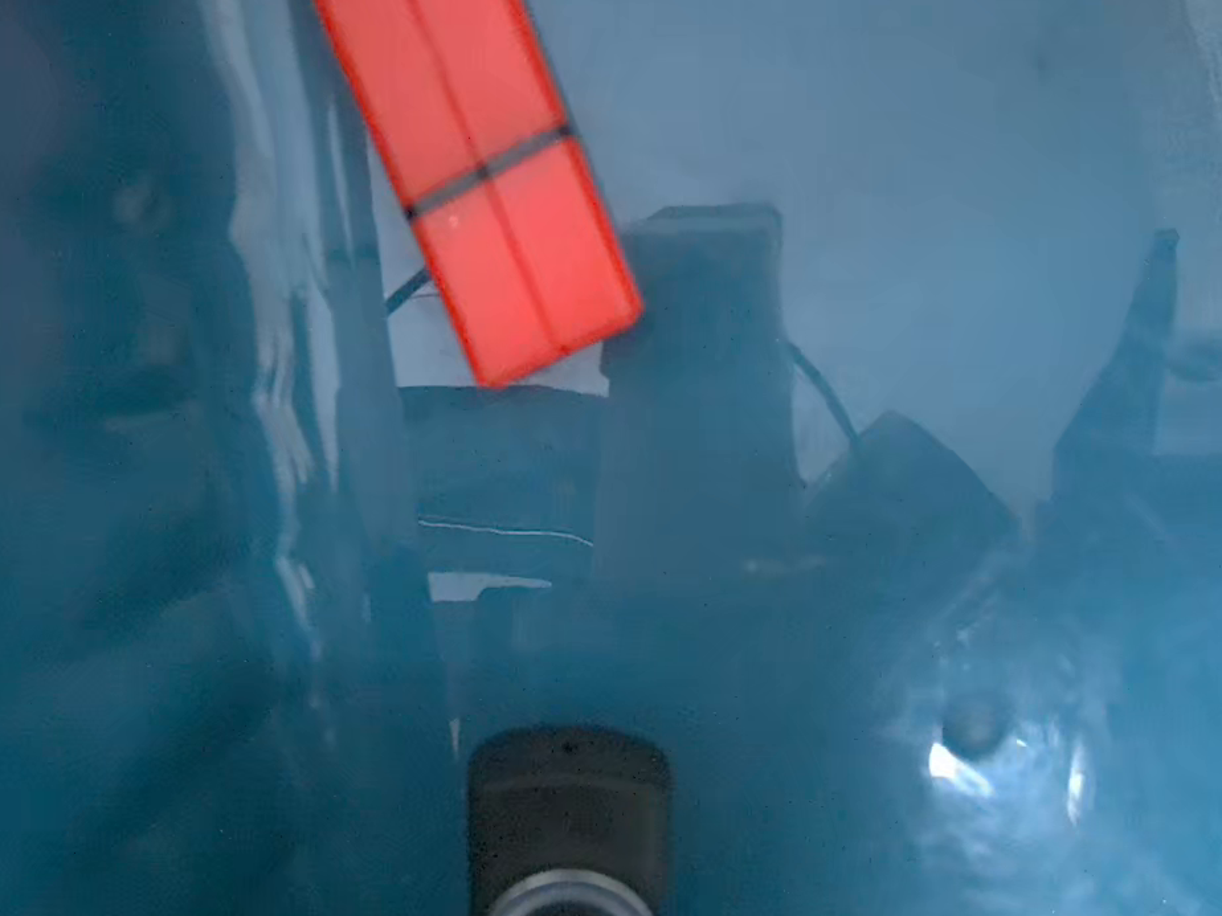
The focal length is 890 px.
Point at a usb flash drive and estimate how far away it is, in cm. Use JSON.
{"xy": [433, 45], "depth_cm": 7.5}
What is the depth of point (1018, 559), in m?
0.084
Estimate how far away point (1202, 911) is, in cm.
9.0
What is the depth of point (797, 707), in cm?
9.1
